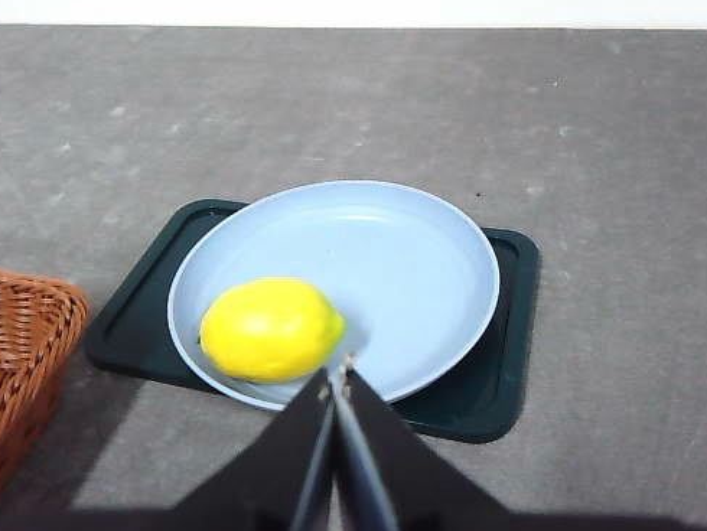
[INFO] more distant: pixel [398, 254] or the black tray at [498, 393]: Pixel [398, 254].
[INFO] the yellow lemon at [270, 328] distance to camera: 13.2 inches.
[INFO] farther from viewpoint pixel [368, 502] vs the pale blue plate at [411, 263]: The pale blue plate at [411, 263].
